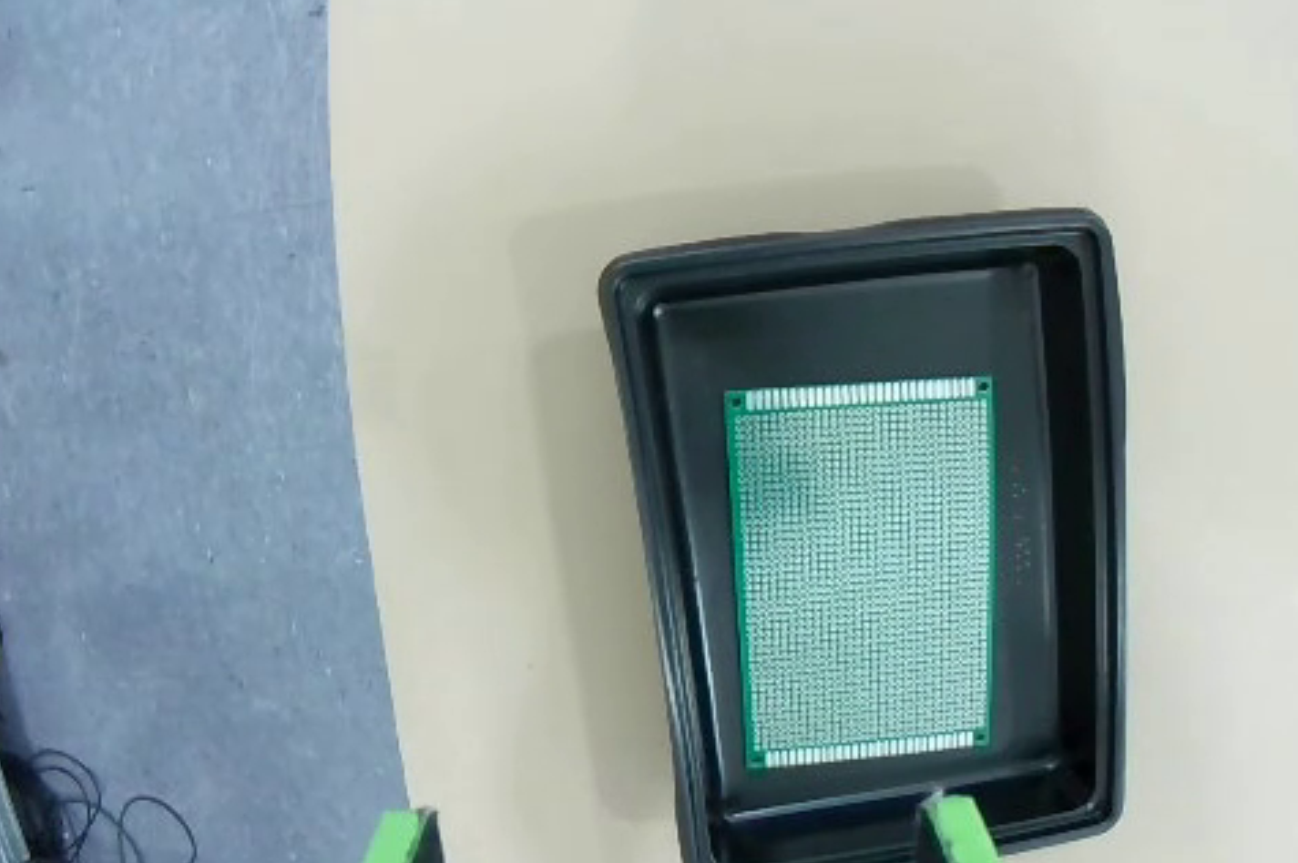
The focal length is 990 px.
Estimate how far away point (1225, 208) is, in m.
0.27
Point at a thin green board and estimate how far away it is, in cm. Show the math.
Location: (859, 479)
Opposite edges: (735, 580), (994, 564)
Apparent size = √((994 − 735)² + (580 − 564)²) = 259 px
Real size ≈ 8.0 cm
Distance from the camera = focal length × real size ÷ apparent size = 990 × 8.0 ÷ 259 = 30.6 cm
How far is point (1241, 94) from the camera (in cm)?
25.8
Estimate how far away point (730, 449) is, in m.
0.28
